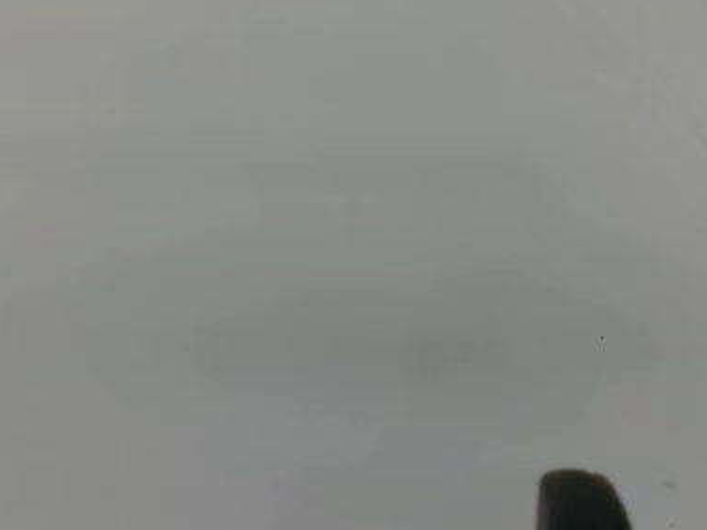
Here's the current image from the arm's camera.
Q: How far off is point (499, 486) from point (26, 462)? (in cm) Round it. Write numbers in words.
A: twenty centimetres
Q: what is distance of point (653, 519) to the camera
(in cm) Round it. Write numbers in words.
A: forty-six centimetres
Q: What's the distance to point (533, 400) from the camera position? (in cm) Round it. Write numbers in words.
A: forty-nine centimetres
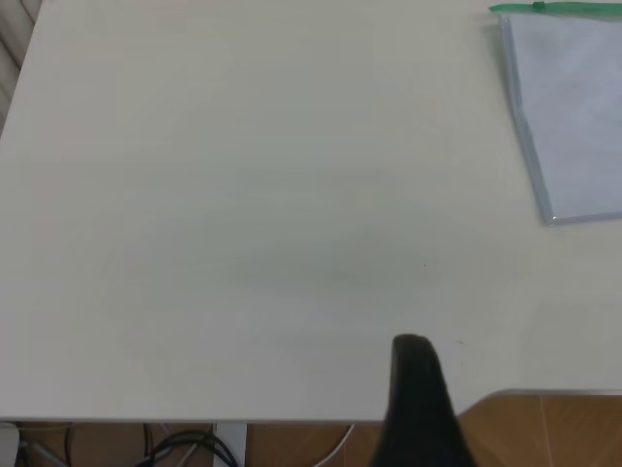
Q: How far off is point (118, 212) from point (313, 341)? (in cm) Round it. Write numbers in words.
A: twenty-one centimetres
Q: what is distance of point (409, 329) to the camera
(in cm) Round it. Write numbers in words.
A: forty-eight centimetres
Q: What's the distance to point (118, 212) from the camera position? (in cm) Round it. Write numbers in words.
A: fifty-three centimetres
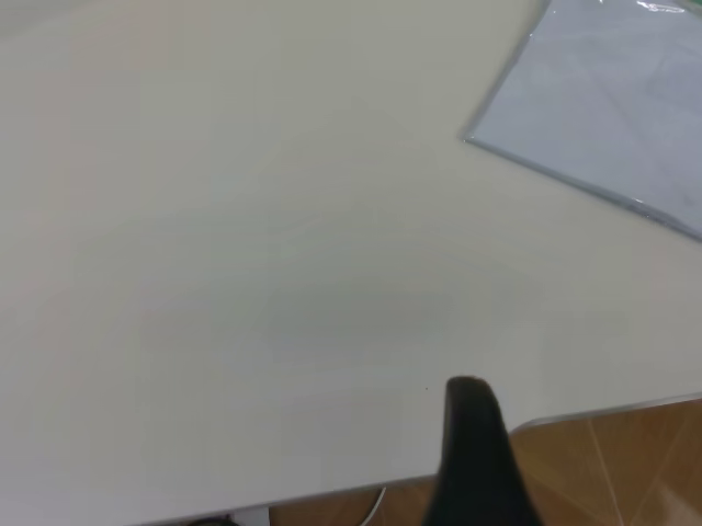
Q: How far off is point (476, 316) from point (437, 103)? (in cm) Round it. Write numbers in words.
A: twenty centimetres
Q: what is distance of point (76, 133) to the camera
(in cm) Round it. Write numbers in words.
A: fifty-nine centimetres
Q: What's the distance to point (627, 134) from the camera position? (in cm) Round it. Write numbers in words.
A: fifty-five centimetres
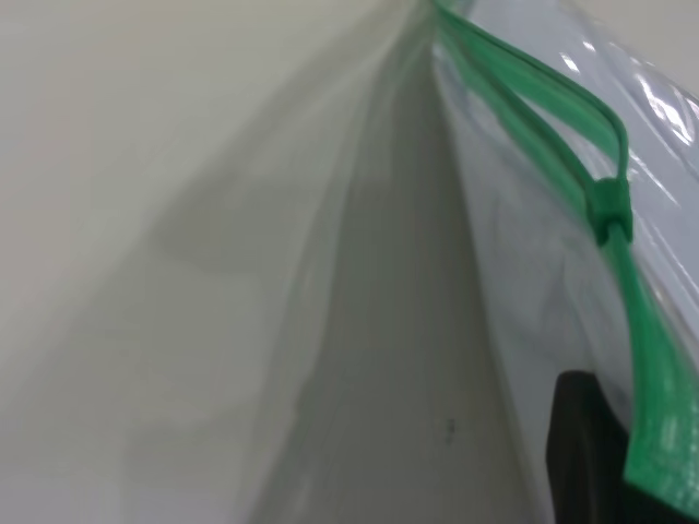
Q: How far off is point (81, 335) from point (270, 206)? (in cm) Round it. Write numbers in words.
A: eight centimetres
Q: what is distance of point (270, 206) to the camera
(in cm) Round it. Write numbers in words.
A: twenty-four centimetres
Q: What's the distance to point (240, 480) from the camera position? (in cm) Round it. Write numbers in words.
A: nineteen centimetres
